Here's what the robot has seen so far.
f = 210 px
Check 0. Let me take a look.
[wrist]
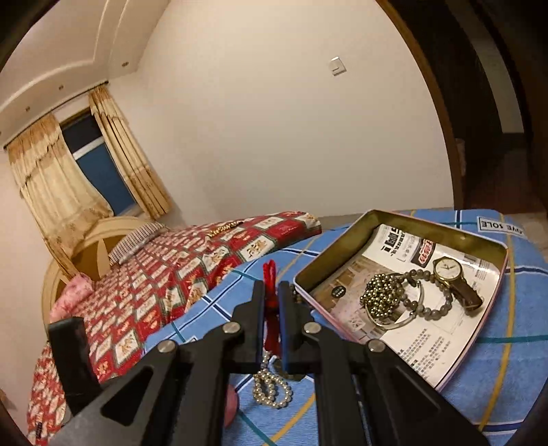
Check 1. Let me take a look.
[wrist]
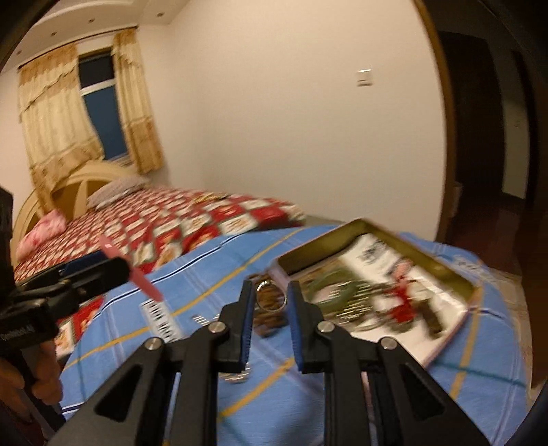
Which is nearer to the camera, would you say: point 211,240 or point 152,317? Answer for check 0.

Looks like point 152,317.

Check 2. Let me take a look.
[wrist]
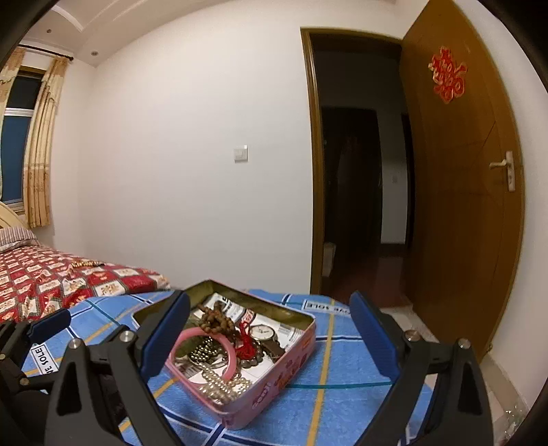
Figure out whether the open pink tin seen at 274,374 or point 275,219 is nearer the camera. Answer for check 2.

The nearer one is the open pink tin seen at 274,374.

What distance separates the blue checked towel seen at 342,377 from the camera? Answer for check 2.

The camera is 16.7 cm from the blue checked towel seen at 342,377.

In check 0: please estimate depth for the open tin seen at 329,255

Somewhere near 25.1 cm.

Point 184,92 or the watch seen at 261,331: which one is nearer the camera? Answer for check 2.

The watch seen at 261,331, it seems.

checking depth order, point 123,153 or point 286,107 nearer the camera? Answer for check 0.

Looks like point 286,107.

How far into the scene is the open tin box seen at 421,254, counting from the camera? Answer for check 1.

About 19.0 cm.

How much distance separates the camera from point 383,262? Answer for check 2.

It's about 230.6 cm away.

